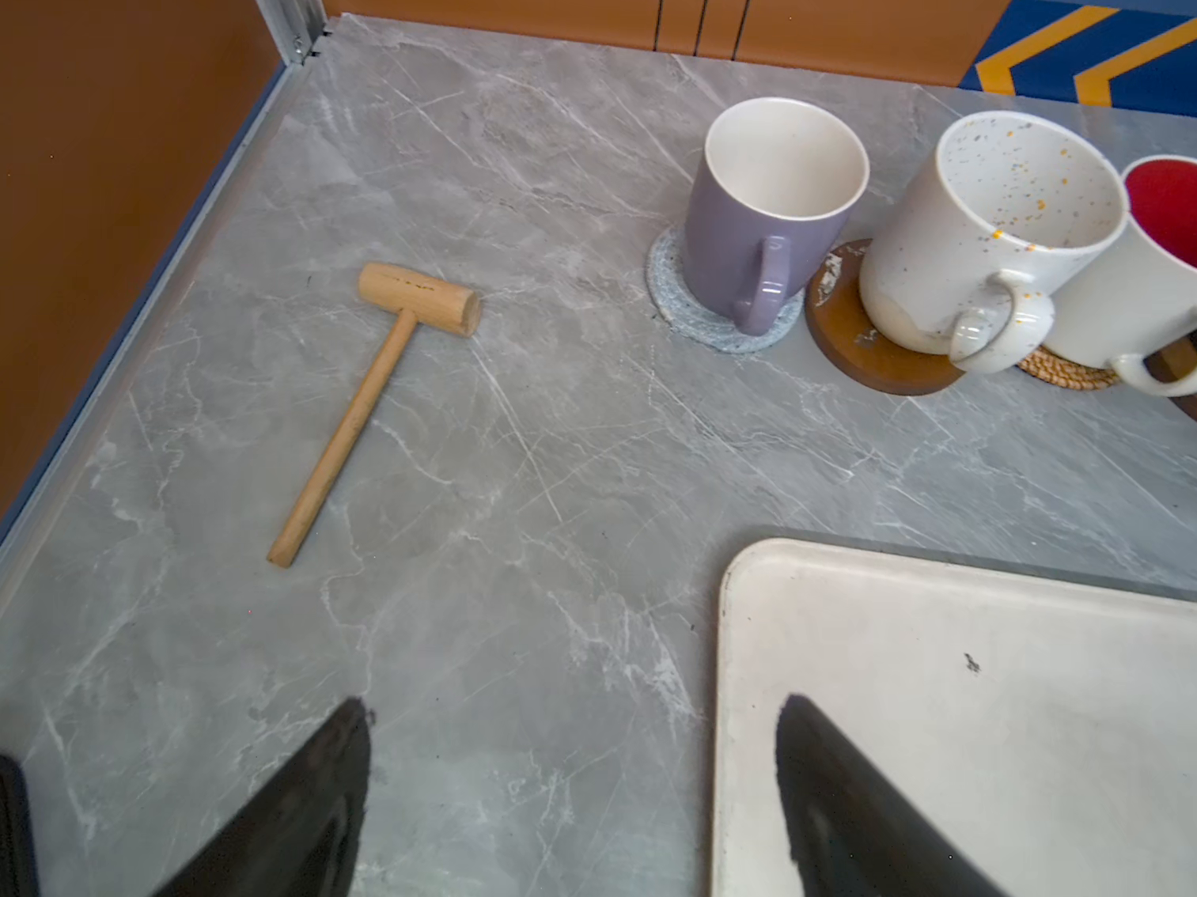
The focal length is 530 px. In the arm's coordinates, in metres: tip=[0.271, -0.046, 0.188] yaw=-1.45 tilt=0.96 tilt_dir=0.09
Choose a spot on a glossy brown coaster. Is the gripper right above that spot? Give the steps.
Glossy brown coaster: pixel (898, 370)
Going straight down, the gripper lands at: (564, 727)
Gap right in the image ≈ 0.201 m
Gap up in the image ≈ 0.179 m
Image right, in the arm's axes = (cos(yaw), sin(yaw)) = (cos(-1.45), sin(-1.45)) = (0.121, -0.993)
Image up, in the arm's axes = (-sin(yaw), cos(yaw)) = (0.993, 0.121)
Move = gap right × image right + gap up × image up = 0.201 × (0.121, -0.993) + 0.179 × (0.993, 0.121) = (0.202, -0.178) m
Target = tip + move = (0.271, -0.046) + (0.202, -0.178) = (0.473, -0.224) m
Length of the move = √(0.202² + (-0.178)²) = 0.269 m
Lined up (within 0.02 m)? 0.269 ≥ 0.02, so no
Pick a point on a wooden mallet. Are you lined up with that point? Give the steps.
Wooden mallet: pixel (429, 301)
Going straight down, the gripper lands at: (564, 727)
Gap right in the image ≈ -0.085 m
Gap up in the image ≈ 0.214 m
Image right, in the arm's axes = (cos(yaw), sin(yaw)) = (cos(-1.45), sin(-1.45)) = (0.121, -0.993)
Image up, in the arm's axes = (-sin(yaw), cos(yaw)) = (0.993, 0.121)
Move = gap right × image right + gap up × image up = -0.085 × (0.121, -0.993) + 0.214 × (0.993, 0.121) = (0.202, 0.110) m
Target = tip + move = (0.271, -0.046) + (0.202, 0.110) = (0.473, 0.064) m
Length of the move = √(0.202² + 0.110²) = 0.230 m
Lined up (within 0.02 m)? 0.230 ≥ 0.02, so no
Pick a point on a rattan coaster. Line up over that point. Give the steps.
Rattan coaster: pixel (1046, 367)
Going straight down, the gripper lands at: (564, 727)
Gap right in the image ≈ 0.302 m
Gap up in the image ≈ 0.186 m
Image right, in the arm's axes = (cos(yaw), sin(yaw)) = (cos(-1.45), sin(-1.45)) = (0.121, -0.993)
Image up, in the arm's axes = (-sin(yaw), cos(yaw)) = (0.993, 0.121)
Move = gap right × image right + gap up × image up = 0.302 × (0.121, -0.993) + 0.186 × (0.993, 0.121) = (0.221, -0.277) m
Target = tip + move = (0.271, -0.046) + (0.221, -0.277) = (0.492, -0.323) m
Length of the move = √(0.221² + (-0.277)²) = 0.354 m
Lined up before moving (within 0.02 m)? 0.354 ≥ 0.02, so no
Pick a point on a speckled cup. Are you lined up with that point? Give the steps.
Speckled cup: pixel (1009, 212)
Going straight down, the gripper lands at: (564, 727)
Gap right in the image ≈ 0.256 m
Gap up in the image ≈ 0.246 m
Image right, in the arm's axes = (cos(yaw), sin(yaw)) = (cos(-1.45), sin(-1.45)) = (0.121, -0.993)
Image up, in the arm's axes = (-sin(yaw), cos(yaw)) = (0.993, 0.121)
Move = gap right × image right + gap up × image up = 0.256 × (0.121, -0.993) + 0.246 × (0.993, 0.121) = (0.275, -0.224) m
Target = tip + move = (0.271, -0.046) + (0.275, -0.224) = (0.546, -0.270) m
Length of the move = √(0.275² + (-0.224)²) = 0.355 m
Lined up (within 0.02 m)? 0.355 ≥ 0.02, so no
